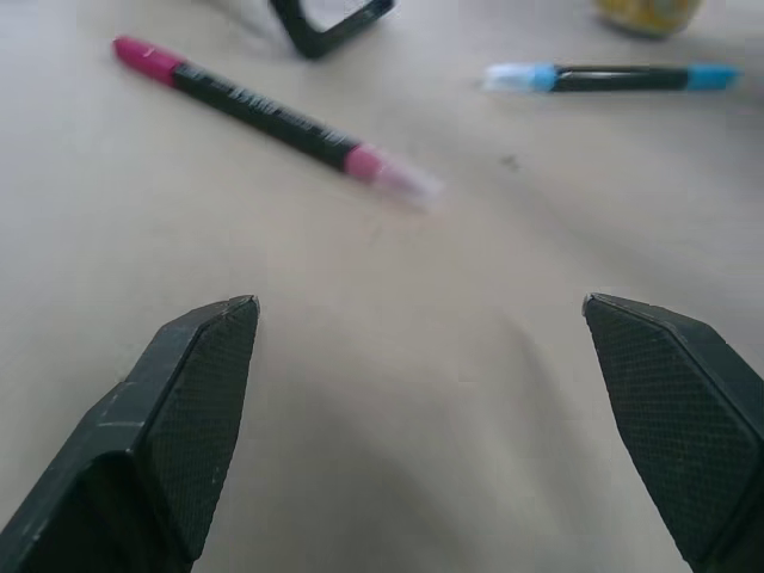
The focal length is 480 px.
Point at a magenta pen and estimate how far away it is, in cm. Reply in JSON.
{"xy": [353, 158], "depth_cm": 14.9}
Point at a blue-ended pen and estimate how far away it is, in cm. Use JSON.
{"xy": [505, 76], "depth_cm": 20.0}
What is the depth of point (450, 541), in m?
0.090
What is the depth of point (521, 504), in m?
0.096
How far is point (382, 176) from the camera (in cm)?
14.9
